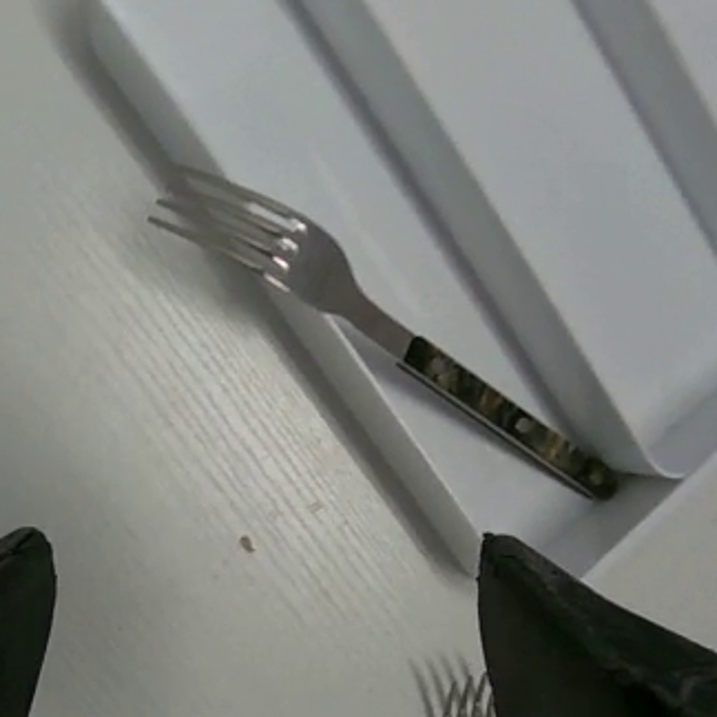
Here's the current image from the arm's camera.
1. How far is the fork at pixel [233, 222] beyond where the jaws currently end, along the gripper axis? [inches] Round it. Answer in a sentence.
The approach-axis offset between the TCP and the fork at pixel [233, 222] is 6 in.
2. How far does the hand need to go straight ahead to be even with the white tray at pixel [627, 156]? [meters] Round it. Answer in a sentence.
Depth-wise, along the approach, the white tray at pixel [627, 156] lies in front of the fingers by 0.24 m.
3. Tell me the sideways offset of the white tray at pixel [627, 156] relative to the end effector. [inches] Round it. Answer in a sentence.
The lateral shift required before the jaws line up with the white tray at pixel [627, 156] is 6 in right.
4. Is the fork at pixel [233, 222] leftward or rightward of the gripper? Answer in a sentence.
To center on the fork at pixel [233, 222], the arm must translate left.
